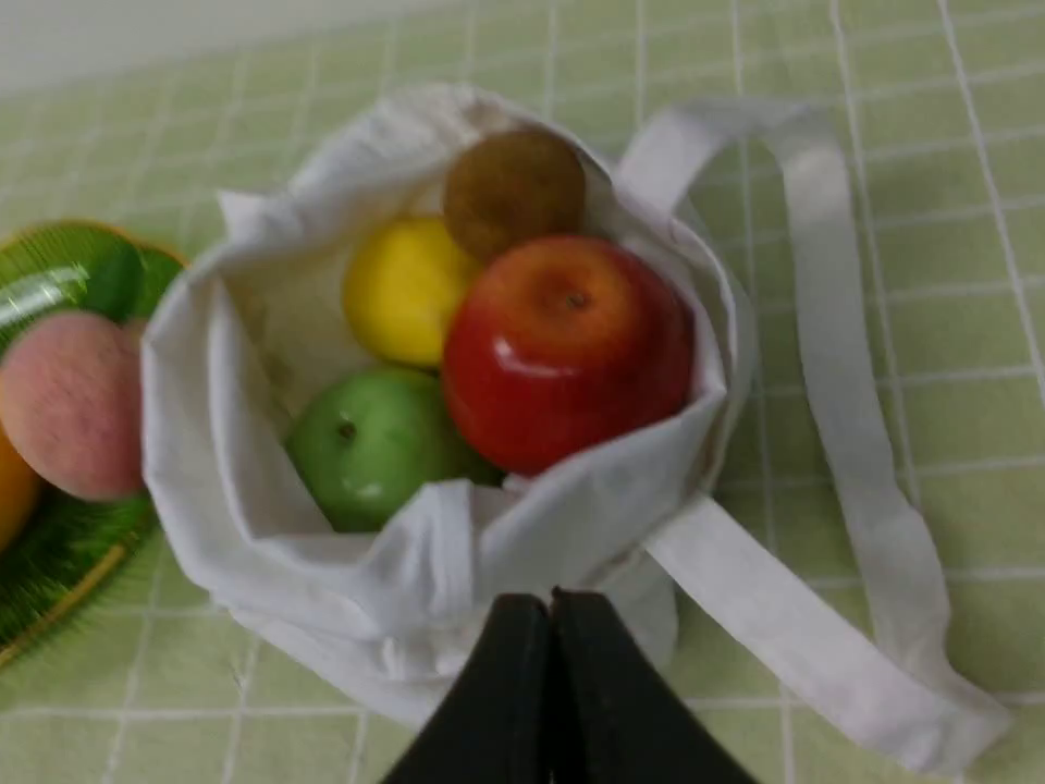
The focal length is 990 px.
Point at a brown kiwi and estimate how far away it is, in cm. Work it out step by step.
Pixel: (513, 188)
Edge pixels: (444, 213), (581, 168)
Apparent size = sqrt((581 - 444)^2 + (213 - 168)^2) = 144 px
True size ≈ 4.9 cm
Distance from the camera = focal length * true size / apparent size = 990 * 4.9 / 144 = 33.7 cm
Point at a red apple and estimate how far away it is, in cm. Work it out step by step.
Pixel: (570, 333)
Edge pixels: (446, 395), (676, 295)
Apparent size = sqrt((676 - 446)^2 + (395 - 295)^2) = 251 px
True size ≈ 7.6 cm
Distance from the camera = focal length * true size / apparent size = 990 * 7.6 / 251 = 30.0 cm
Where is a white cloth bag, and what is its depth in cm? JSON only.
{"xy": [368, 602], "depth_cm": 26.3}
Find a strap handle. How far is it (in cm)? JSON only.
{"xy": [890, 693], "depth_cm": 27.0}
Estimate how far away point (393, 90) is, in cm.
56.1
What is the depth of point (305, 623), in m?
0.272
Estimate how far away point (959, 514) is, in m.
0.329
